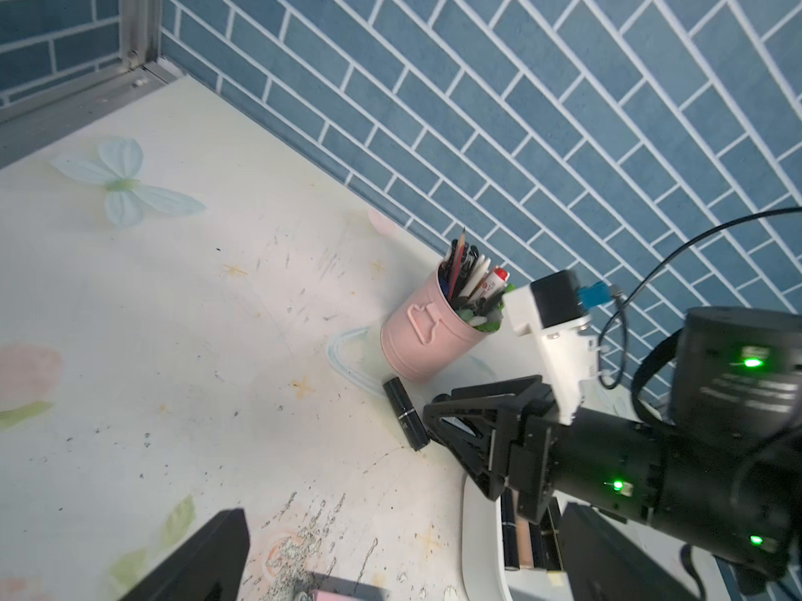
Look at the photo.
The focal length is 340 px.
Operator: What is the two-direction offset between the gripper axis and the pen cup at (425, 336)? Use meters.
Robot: It's 0.024 meters to the right and 0.088 meters down.
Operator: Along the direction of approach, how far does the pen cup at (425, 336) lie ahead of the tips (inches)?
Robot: Close to 9.9 inches.
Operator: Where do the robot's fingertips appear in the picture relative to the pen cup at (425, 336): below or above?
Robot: In the picture, the robot's fingertips are below the pen cup at (425, 336).
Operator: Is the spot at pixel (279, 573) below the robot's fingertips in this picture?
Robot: Yes.
